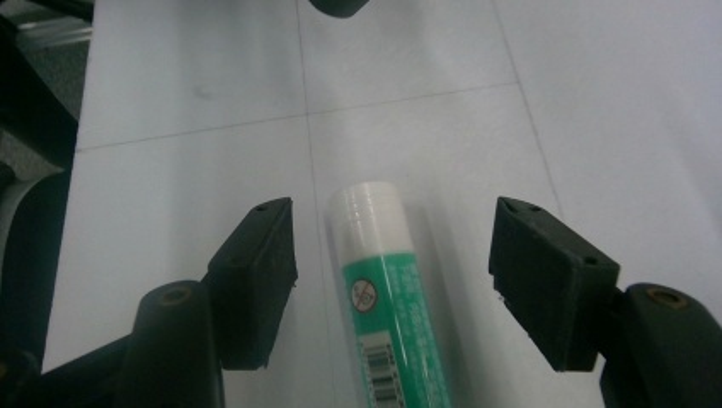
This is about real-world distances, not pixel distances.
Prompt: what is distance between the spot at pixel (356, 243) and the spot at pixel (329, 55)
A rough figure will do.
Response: 10cm

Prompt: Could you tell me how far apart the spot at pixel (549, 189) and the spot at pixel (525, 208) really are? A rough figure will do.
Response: 6cm

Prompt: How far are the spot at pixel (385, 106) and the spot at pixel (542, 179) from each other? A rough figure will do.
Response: 7cm

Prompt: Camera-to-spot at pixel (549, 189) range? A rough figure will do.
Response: 14cm

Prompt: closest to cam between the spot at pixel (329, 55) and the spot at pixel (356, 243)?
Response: the spot at pixel (356, 243)

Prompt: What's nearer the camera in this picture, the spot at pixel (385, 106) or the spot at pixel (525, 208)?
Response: the spot at pixel (525, 208)

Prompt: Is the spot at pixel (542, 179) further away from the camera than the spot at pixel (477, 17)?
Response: no

